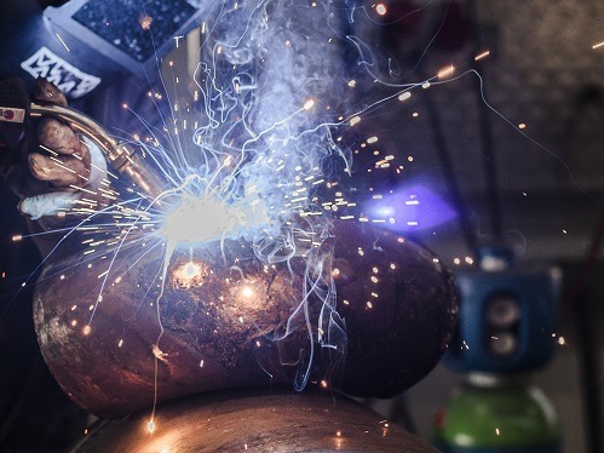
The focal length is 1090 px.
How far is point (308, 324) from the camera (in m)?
0.79
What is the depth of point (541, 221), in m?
2.05
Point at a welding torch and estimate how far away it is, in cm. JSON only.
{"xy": [13, 128], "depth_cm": 90.0}
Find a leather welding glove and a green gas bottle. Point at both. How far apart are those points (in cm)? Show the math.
Leather welding glove: at (59, 165), depth ≈ 91.7 cm
Green gas bottle: at (505, 437), depth ≈ 162.9 cm
Gap in the image plane ≈ 64.6 cm
Depth gap = 162.9 − 91.7 = 71.2 cm
Straight-line distance = √(gap in the image plane² + depth gap²) = √(64.6² + 71.2²) = 96.1 cm
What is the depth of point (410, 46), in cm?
191.5
